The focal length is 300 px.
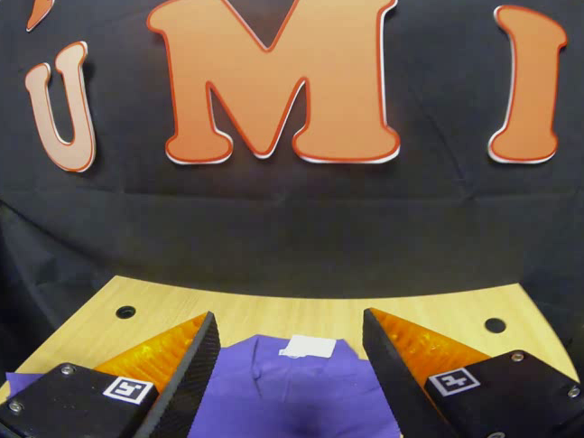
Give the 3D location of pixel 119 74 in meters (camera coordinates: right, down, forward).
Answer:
(-0.276, -0.257, 0.349)

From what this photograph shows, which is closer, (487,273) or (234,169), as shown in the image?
(234,169)

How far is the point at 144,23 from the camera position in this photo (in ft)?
0.98

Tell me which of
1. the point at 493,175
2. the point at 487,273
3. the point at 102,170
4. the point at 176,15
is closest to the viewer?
the point at 176,15

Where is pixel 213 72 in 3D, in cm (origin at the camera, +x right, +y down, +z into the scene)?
(-10.5, -22.3, 33.7)

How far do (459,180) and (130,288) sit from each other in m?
0.79

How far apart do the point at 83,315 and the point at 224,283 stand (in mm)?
382

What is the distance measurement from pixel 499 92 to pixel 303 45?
0.29 m

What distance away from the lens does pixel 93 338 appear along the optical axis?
474mm

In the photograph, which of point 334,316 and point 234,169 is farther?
point 334,316

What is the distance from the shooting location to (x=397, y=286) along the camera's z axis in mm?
585

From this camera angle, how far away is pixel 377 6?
261 millimetres

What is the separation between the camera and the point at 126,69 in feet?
1.12

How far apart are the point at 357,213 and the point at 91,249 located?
2.131ft

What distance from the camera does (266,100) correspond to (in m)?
0.36

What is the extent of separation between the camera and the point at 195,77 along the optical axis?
34.3cm

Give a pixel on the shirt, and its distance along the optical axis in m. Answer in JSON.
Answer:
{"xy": [287, 413], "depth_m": 0.346}

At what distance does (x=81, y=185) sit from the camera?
49.6 centimetres
